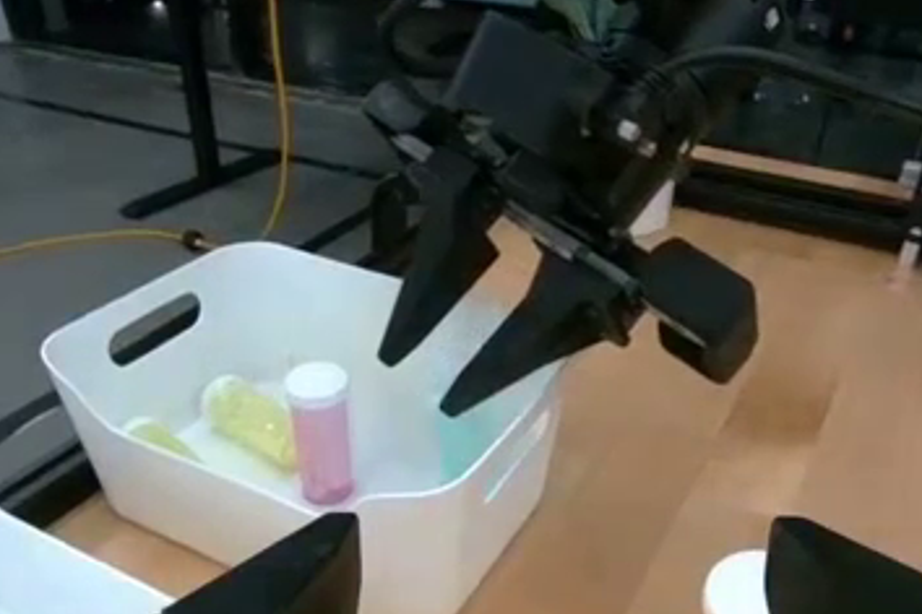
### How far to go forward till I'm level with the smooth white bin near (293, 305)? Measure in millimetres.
329 millimetres.

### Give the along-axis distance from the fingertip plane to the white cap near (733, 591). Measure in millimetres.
130 millimetres.

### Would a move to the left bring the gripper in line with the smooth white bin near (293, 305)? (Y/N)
Y.

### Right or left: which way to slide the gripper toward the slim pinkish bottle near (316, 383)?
Left.

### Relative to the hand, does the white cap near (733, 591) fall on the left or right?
Right.

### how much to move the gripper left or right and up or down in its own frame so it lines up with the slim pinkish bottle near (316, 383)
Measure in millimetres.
Left 82 millimetres and down 51 millimetres.

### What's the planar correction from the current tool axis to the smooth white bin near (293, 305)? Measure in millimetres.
Left 112 millimetres and down 39 millimetres.

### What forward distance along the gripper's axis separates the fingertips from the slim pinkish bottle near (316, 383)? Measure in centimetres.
23.5 centimetres.

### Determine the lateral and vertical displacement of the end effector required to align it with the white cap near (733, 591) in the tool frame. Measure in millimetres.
Right 65 millimetres and down 85 millimetres.

